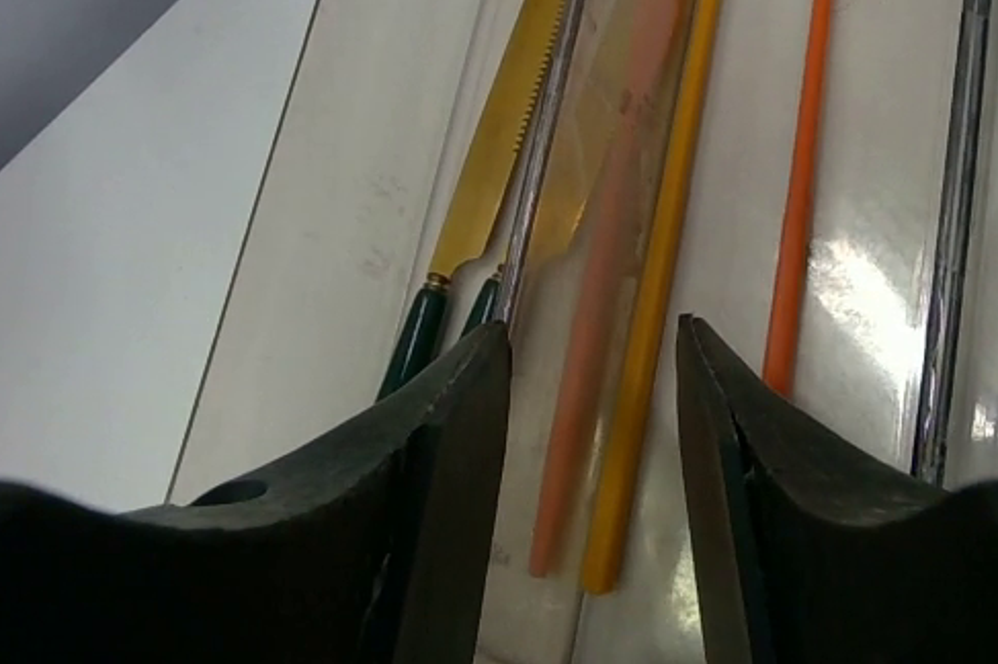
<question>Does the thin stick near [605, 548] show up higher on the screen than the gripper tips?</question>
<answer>No.</answer>
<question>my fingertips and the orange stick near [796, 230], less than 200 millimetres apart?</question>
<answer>yes</answer>
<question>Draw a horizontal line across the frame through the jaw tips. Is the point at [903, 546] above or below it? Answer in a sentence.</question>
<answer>In the frame, the point at [903, 546] is below the jaw tips.</answer>
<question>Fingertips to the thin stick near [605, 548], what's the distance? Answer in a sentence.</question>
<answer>The thin stick near [605, 548] is 67 millimetres away.</answer>
